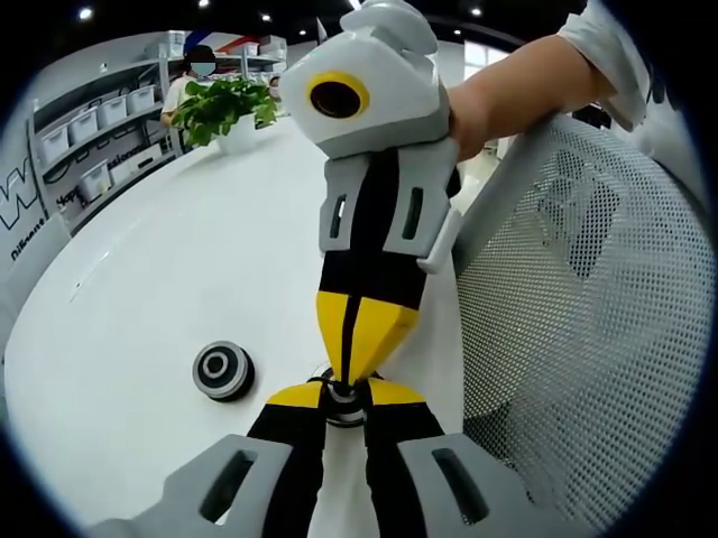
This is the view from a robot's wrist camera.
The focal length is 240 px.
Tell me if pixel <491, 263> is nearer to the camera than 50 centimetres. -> yes
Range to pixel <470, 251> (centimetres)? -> 23.7 centimetres
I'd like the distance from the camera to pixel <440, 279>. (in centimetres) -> 20.8 centimetres
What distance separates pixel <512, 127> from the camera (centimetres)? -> 15.1 centimetres
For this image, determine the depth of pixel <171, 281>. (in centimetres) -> 21.1 centimetres
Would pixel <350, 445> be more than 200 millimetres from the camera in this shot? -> no
